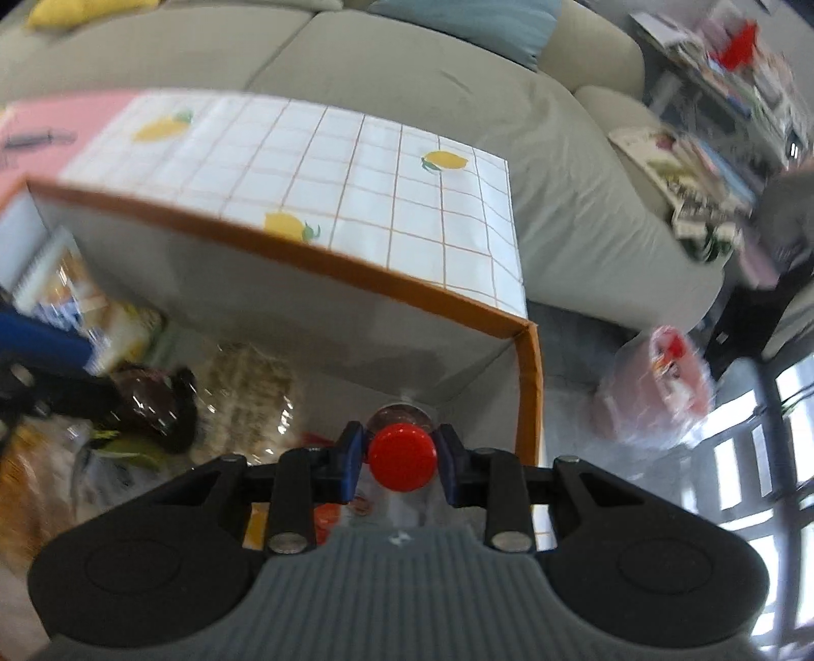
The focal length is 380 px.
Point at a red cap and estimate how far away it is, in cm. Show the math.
Location: (402, 460)
Opposite edges: (372, 472), (433, 442)
Size in pixels = √((433 - 372)² + (472 - 442)²) = 68 px
Real size ≈ 2.0 cm
Depth = focal length · real size / size in pixels = 380 · 2.0 / 68 = 11.2 cm
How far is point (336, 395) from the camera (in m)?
0.229
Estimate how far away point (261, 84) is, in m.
0.418
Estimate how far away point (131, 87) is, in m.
0.347
